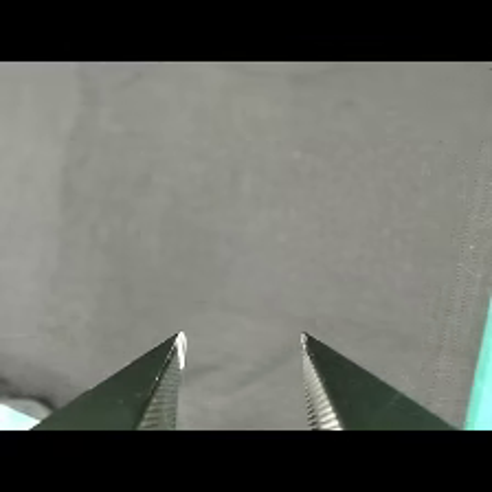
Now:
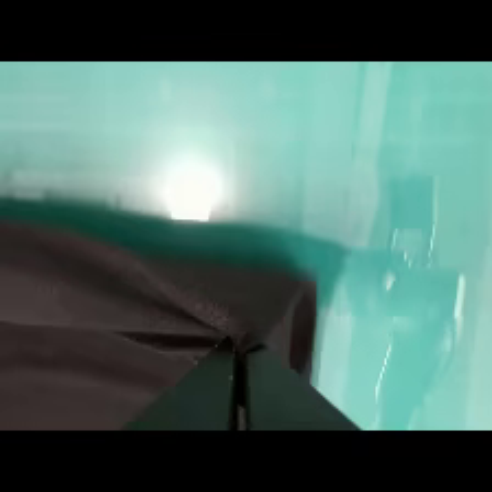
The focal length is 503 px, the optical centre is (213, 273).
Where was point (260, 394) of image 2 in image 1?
on the gripper
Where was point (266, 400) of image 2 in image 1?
on the gripper
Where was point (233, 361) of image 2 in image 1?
on the gripper
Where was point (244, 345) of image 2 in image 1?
on the gripper
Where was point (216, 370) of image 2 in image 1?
on the gripper
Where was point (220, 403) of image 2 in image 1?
on the gripper
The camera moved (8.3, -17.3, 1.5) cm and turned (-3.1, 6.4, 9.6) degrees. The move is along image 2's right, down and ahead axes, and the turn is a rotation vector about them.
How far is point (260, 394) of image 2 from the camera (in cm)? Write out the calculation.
Match in image 1: it moves with the camera, so can't triangulate
Depth ~ 11.9 cm
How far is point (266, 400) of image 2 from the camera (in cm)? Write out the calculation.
Match in image 1: it moves with the camera, so can't triangulate
Depth ~ 11.5 cm
